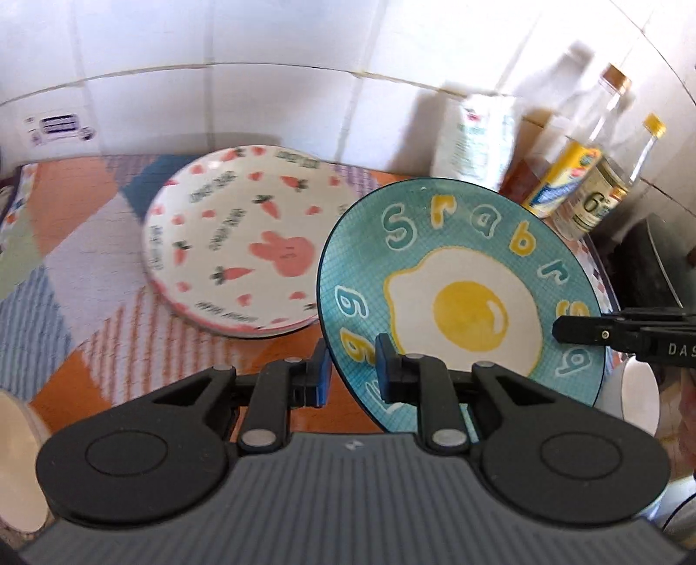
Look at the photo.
Q1. what is distance of the white bag at pixel (474, 139) to the camera
Measure in cm.
A1. 30.7 cm

Q2. Estimate the distance that separates the table at pixel (87, 278) and the white bag at pixel (474, 139). Measure in cm.
A2. 41.8 cm

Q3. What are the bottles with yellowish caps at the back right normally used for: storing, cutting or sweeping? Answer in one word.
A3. Storing

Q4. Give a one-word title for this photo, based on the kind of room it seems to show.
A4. Kitchen

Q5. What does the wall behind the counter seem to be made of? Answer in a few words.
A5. White glazed tiles

Q6. distance camera the spot at (172, 101)
Measure in cm.
A6. 27.0 cm

Q7. Determine whether the teal fried-egg plate at pixel (461, 300) is positioned farther from the camera than the rabbit-and-carrot plate at pixel (235, 248).
A7. No

